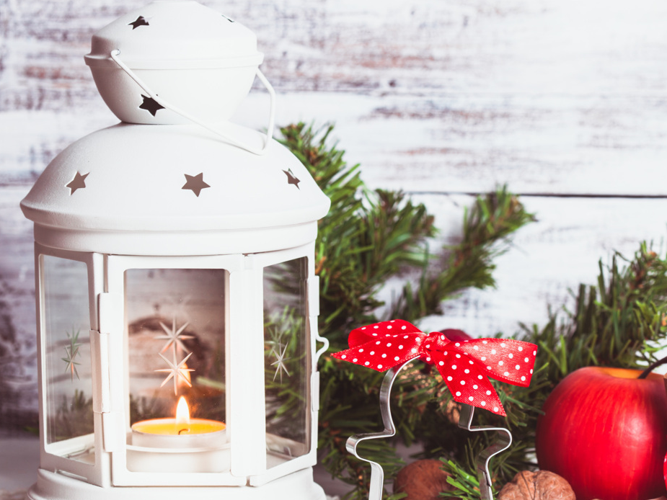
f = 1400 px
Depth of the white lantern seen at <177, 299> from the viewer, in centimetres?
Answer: 54 cm
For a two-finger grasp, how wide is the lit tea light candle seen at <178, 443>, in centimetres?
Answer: 4 cm
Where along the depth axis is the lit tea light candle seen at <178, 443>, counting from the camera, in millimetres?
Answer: 535 mm
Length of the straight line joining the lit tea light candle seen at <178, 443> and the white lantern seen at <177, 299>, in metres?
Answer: 0.06 m
